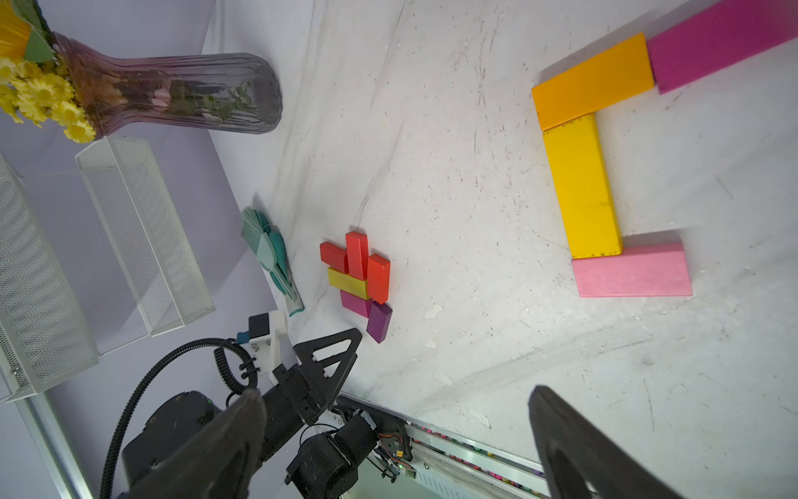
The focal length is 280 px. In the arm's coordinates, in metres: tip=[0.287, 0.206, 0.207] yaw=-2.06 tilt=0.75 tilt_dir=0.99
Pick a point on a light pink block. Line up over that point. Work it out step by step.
Light pink block: pixel (646, 271)
Where the gripper would land: (558, 238)
Offset right in the image ≈ 0.056 m
Offset up in the image ≈ -0.002 m
Image right, in the arm's axes = (cos(yaw), sin(yaw)) = (cos(-2.06), sin(-2.06)) = (-0.470, -0.883)
Image up, in the arm's axes = (-sin(yaw), cos(yaw)) = (0.883, -0.470)
Move = offset right * image right + offset up * image up = 0.056 * (-0.470, -0.883) + (-0.002) * (0.883, -0.470) = (-0.028, -0.049) m
Target = tip + move = (0.287, 0.206) + (-0.028, -0.049) = (0.259, 0.157) m
Length of the move = sqrt((-0.028)^2 + (-0.049)^2) = 0.056 m
Lined up already (within 0.02 m)? 0.056 >= 0.02, so no
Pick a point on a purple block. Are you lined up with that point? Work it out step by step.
Purple block: pixel (380, 310)
Where the gripper would land: (558, 238)
Offset right in the image ≈ -0.188 m
Offset up in the image ≈ -0.148 m
Image right, in the arm's axes = (cos(yaw), sin(yaw)) = (cos(-2.06), sin(-2.06)) = (-0.470, -0.883)
Image up, in the arm's axes = (-sin(yaw), cos(yaw)) = (0.883, -0.470)
Move = offset right * image right + offset up * image up = -0.188 * (-0.470, -0.883) + (-0.148) * (0.883, -0.470) = (-0.042, 0.236) m
Target = tip + move = (0.287, 0.206) + (-0.042, 0.236) = (0.245, 0.442) m
Length of the move = sqrt((-0.042)^2 + 0.236^2) = 0.240 m
Lined up (within 0.02 m)? 0.240 >= 0.02, so no
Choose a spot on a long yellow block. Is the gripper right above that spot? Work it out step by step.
Long yellow block: pixel (342, 281)
Where the gripper would land: (558, 238)
Offset right in the image ≈ -0.270 m
Offset up in the image ≈ -0.137 m
Image right, in the arm's axes = (cos(yaw), sin(yaw)) = (cos(-2.06), sin(-2.06)) = (-0.470, -0.883)
Image up, in the arm's axes = (-sin(yaw), cos(yaw)) = (0.883, -0.470)
Move = offset right * image right + offset up * image up = -0.270 * (-0.470, -0.883) + (-0.137) * (0.883, -0.470) = (0.006, 0.303) m
Target = tip + move = (0.287, 0.206) + (0.006, 0.303) = (0.293, 0.509) m
Length of the move = sqrt(0.006^2 + 0.303^2) = 0.303 m
Lined up (within 0.02 m)? 0.303 >= 0.02, so no
